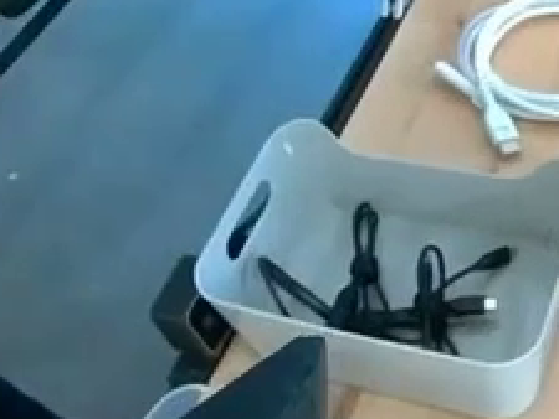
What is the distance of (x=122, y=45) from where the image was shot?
7.487 ft

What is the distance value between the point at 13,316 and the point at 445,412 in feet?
4.768

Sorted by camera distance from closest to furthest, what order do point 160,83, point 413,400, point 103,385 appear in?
point 413,400 → point 103,385 → point 160,83

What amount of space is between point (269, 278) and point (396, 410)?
4.45 inches

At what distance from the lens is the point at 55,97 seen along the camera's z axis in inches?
86.84

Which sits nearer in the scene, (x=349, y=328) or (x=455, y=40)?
(x=349, y=328)

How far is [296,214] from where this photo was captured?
0.531 m

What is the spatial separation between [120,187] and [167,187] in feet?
0.385

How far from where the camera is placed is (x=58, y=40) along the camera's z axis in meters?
2.377

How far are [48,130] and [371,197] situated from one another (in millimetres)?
1708

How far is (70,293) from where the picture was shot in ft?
5.740

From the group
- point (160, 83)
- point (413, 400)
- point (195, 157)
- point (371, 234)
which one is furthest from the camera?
point (160, 83)

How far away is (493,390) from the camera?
1.323ft

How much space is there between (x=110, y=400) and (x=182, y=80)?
2.898 feet

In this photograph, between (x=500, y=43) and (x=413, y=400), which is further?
(x=500, y=43)

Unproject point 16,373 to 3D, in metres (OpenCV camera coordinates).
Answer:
(-0.501, 0.321, 1.662)

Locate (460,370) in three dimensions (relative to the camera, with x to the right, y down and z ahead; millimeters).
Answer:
(91, 81, 393)

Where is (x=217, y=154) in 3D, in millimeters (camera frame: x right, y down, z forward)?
(-132, -123, 1894)

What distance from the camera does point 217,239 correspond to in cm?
48.3

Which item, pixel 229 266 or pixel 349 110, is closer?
pixel 229 266

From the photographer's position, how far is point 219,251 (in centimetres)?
48.2

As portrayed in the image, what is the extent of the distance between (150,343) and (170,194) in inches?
15.02

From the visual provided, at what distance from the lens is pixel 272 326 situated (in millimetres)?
445
